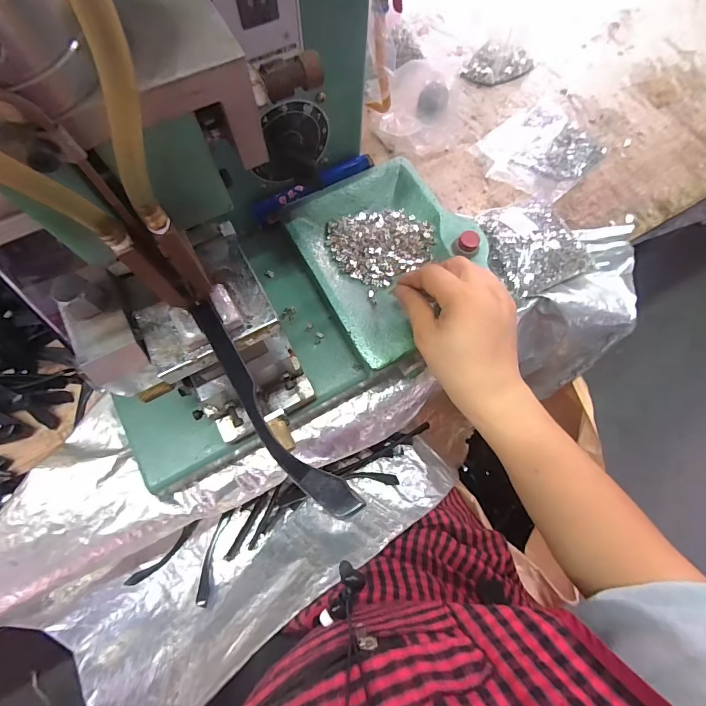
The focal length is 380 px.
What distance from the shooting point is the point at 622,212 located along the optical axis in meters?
0.519

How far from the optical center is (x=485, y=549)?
47.4 centimetres

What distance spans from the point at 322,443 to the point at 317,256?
18.9 centimetres

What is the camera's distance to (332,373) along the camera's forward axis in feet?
1.203

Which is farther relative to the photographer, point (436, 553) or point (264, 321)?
point (436, 553)

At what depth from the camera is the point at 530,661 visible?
202 millimetres

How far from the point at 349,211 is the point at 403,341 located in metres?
0.153

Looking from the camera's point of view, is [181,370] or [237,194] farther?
[237,194]

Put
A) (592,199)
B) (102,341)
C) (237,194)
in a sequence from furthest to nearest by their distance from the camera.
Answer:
(592,199) > (237,194) > (102,341)

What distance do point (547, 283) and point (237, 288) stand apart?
36.1 cm

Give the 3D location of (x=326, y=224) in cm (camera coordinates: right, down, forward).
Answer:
(-2.7, -13.2, 39.1)

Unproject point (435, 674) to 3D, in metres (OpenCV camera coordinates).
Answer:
(0.045, 0.175, 0.207)

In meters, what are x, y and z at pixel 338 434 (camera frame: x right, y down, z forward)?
(-0.015, 0.085, 0.397)

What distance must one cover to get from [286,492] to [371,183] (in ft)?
1.246

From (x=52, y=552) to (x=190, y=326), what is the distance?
0.292 metres

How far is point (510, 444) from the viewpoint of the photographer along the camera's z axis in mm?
286

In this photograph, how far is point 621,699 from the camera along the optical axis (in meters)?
0.176

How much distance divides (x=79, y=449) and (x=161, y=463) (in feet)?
0.337

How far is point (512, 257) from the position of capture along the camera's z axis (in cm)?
43.1

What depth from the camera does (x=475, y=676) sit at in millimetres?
203

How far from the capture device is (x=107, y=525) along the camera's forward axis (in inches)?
13.86

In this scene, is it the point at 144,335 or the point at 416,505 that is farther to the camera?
the point at 416,505

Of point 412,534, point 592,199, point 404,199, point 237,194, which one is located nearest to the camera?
point 237,194
